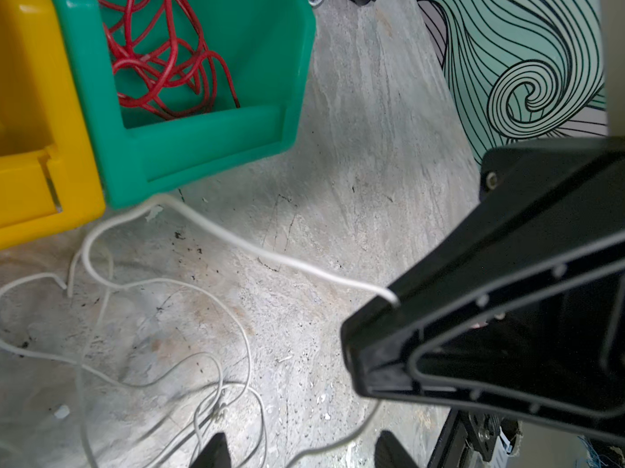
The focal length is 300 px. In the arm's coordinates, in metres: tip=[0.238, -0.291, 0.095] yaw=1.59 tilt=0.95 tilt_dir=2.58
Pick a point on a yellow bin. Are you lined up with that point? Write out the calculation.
Yellow bin: at (15, 189)
Spot straight below the gripper: (198, 412)
Gap right in the picture ≈ -0.084 m
Gap up in the picture ≈ 0.075 m
Picture right, in the arm's axes = (cos(yaw), sin(yaw)) = (cos(1.59), sin(1.59)) = (-0.019, 1.000)
Picture up, in the arm's axes = (-sin(yaw), cos(yaw)) = (-1.000, -0.019)
Move = gap right × picture right + gap up × picture up = -0.084 × (-0.019, 1.000) + 0.075 × (-1.000, -0.019) = (-0.073, -0.085) m
Goal = tip + move = (0.238, -0.291) + (-0.073, -0.085) = (0.165, -0.376) m
Distance to move = √((-0.073)² + (-0.085)²) = 0.112 m
Lined up (within 0.02 m)? 0.112 ≥ 0.02, so no
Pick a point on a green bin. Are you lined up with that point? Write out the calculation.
Green bin: at (152, 153)
Spot straight below the gripper: (198, 412)
Gap right in the picture ≈ -0.047 m
Gap up in the picture ≈ 0.102 m
Picture right, in the arm's axes = (cos(yaw), sin(yaw)) = (cos(1.59), sin(1.59)) = (-0.019, 1.000)
Picture up, in the arm's axes = (-sin(yaw), cos(yaw)) = (-1.000, -0.019)
Move = gap right × picture right + gap up × picture up = -0.047 × (-0.019, 1.000) + 0.102 × (-1.000, -0.019) = (-0.101, -0.049) m
Goal = tip + move = (0.238, -0.291) + (-0.101, -0.049) = (0.137, -0.340) m
Distance to move = √((-0.101)² + (-0.049)²) = 0.112 m
Lined up (within 0.02 m)? 0.112 ≥ 0.02, so no
